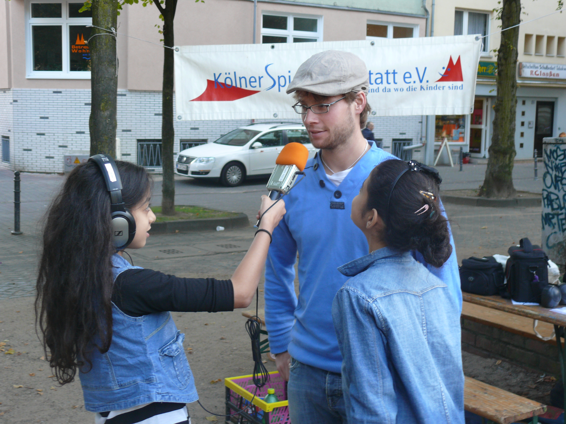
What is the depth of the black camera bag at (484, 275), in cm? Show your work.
Endpoints: (459, 275), (504, 275)
Real size: about 29.4 cm
Size in the image = 504 - 459 = 45 px
Focal length: about 600 px
Depth = focal length * real size / size in the image = 600 * 29.4 / 45 = 392.0 cm
